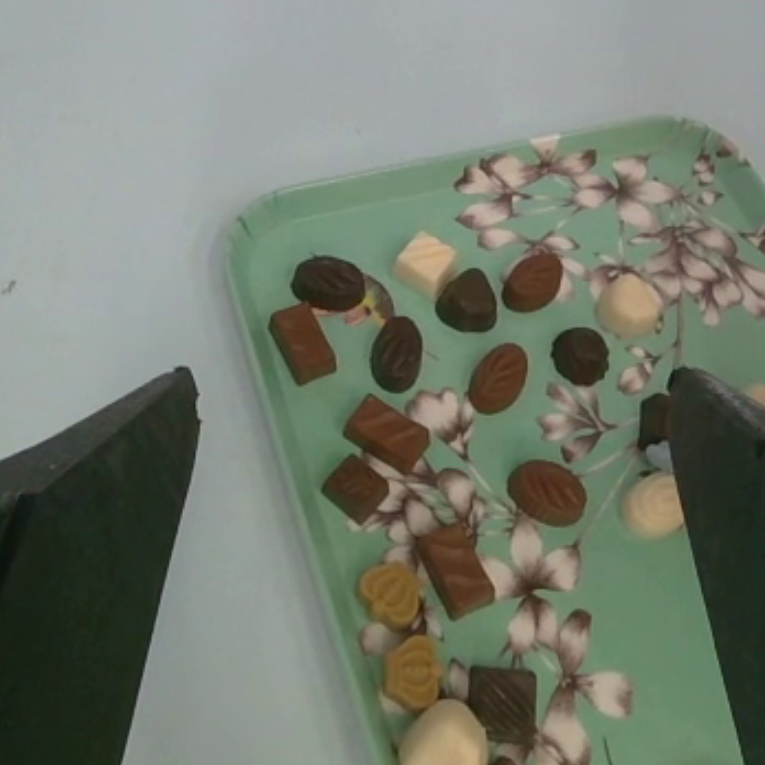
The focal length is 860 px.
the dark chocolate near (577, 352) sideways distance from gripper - Right 6.8 cm.
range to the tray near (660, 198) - 49.4 cm.
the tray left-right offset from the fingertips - Right 13.0 cm.
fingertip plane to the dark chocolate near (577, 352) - 15.8 cm.
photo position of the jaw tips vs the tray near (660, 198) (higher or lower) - Lower.
